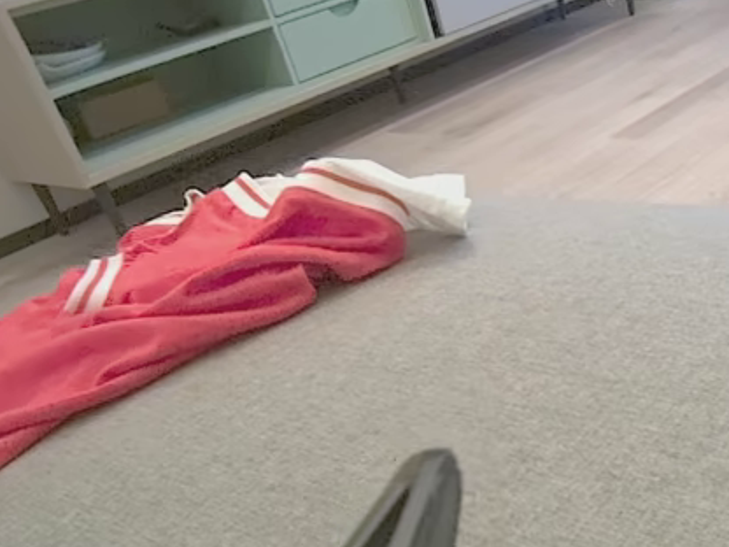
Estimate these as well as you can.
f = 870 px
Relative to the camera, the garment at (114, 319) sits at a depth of 442 mm.
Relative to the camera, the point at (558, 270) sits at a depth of 396 mm.
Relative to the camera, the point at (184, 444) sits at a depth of 358 mm.
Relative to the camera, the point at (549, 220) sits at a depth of 477 mm.
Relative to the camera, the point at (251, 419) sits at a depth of 356 mm.
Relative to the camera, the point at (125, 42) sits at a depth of 2315 mm.
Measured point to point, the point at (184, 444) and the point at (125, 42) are 2093 mm apart.
